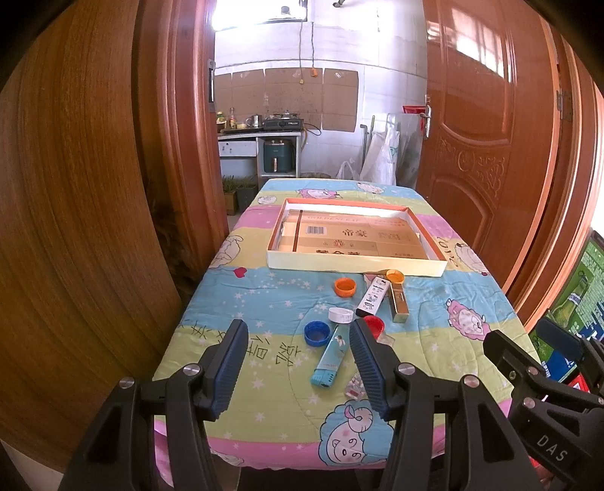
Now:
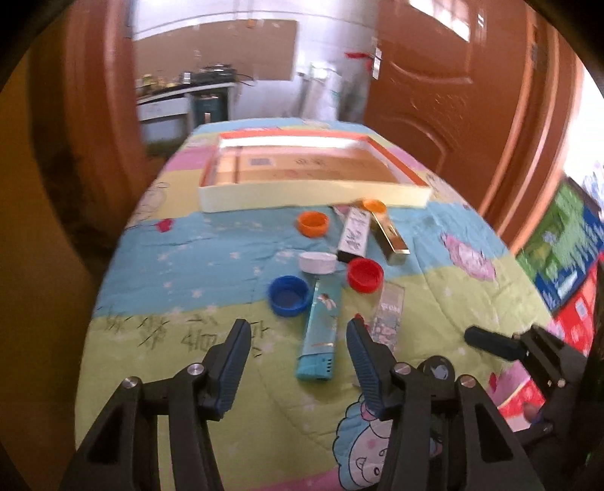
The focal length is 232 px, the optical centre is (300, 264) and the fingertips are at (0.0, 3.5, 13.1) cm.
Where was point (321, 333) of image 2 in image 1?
[331, 359]
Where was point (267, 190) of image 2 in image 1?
[316, 259]
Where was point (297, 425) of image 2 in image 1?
[303, 410]
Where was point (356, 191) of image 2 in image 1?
[383, 264]
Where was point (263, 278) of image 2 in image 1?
[304, 321]
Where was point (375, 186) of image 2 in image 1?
[399, 260]
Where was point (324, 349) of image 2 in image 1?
[330, 368]
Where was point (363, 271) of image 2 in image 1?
[371, 324]
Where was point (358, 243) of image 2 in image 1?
[373, 304]
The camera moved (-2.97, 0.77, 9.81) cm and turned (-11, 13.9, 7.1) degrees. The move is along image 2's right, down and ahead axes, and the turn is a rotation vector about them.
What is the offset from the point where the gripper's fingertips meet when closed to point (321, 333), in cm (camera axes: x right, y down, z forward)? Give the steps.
Match in image 1: (331, 359)
Lens distortion: too large to triangulate
Depth by eye ≈ 14.6 cm
Right of the camera ≈ 1.4 cm
Down from the camera ≈ 4.5 cm
From the fingertips = (right, down, depth) - fingertips = (1.4, 4.5, 14.6) - (0.0, 3.5, 13.1) = (1.4, 1.0, 1.5) cm
Is that point where the fingertips would close? maybe
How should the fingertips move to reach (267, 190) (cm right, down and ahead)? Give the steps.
Match in image 1: (316, 259)
Lens distortion: too large to triangulate
Depth by eye ≈ 23.6 cm
Right of the camera ≈ -3.5 cm
Down from the camera ≈ -7.8 cm
From the fingertips = (right, down, depth) - fingertips = (-3.5, -7.8, 23.6) - (0.0, 3.5, 13.1) = (-3.5, -11.3, 10.5) cm
Is that point where the fingertips would close? no
